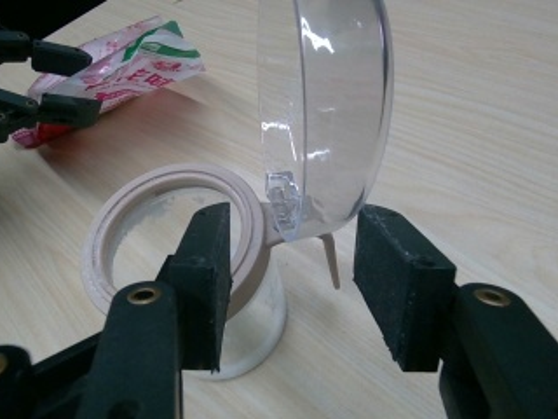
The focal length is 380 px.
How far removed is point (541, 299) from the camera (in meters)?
0.213

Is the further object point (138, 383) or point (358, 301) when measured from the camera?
point (358, 301)

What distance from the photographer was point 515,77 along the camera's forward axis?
0.318 meters

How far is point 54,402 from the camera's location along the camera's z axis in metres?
0.058

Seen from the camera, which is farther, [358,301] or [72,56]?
[72,56]

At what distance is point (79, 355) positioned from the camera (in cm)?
6.3

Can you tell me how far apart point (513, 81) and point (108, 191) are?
0.341m

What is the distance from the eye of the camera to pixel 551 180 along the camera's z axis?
0.256m

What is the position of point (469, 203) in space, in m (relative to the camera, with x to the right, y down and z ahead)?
(0.125, -0.004, 0.254)

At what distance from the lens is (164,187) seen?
17.6 centimetres

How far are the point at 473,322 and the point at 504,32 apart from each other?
1.263 ft

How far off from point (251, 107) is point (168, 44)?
0.315 feet

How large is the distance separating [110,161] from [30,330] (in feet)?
0.482

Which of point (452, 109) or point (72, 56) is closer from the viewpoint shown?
point (72, 56)

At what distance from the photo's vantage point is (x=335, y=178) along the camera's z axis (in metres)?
0.096

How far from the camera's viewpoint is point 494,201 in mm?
252

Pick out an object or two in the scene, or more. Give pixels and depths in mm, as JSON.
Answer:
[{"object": "packets", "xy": [128, 65], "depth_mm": 264}]

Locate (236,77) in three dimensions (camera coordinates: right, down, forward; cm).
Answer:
(-4.2, -12.8, 36.6)
